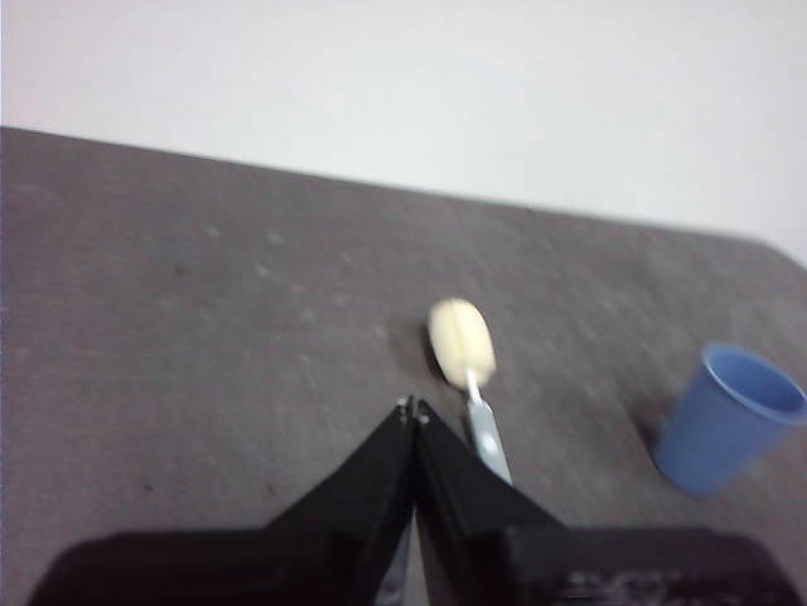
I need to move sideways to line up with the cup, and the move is 0.234 meters to the right.
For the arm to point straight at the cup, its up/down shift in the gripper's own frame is 0.157 meters down.
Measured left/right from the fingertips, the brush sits 0.043 meters to the right.
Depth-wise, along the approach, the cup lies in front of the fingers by 0.251 meters.
